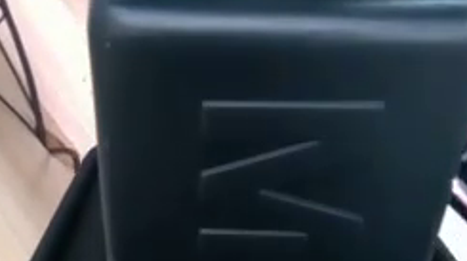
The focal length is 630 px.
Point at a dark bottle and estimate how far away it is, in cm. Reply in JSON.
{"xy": [294, 29], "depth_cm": 5.4}
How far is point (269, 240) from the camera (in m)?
0.07
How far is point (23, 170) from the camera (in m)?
0.41
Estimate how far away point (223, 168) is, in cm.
6.1
